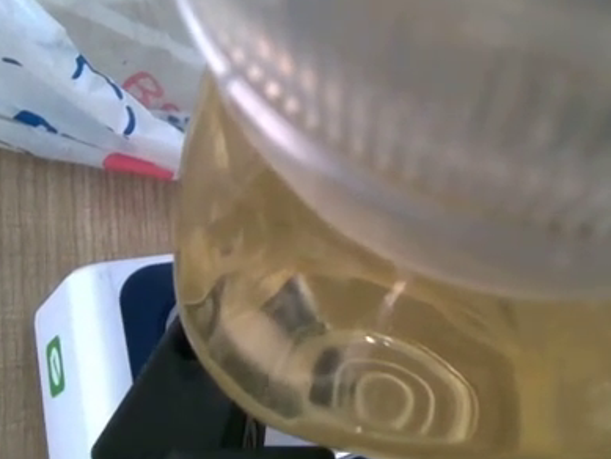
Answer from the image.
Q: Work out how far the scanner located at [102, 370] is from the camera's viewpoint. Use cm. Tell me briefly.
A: Depth: 16.3 cm.
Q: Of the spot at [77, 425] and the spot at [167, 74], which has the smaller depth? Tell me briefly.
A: That's the spot at [77, 425].
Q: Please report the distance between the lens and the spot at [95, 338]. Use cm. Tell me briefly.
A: The spot at [95, 338] sits about 16.7 cm away.
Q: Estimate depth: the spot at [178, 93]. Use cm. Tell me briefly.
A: Roughly 28.0 cm from the viewpoint.
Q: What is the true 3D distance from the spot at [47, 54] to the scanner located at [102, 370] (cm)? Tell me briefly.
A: Roughly 9.9 cm.
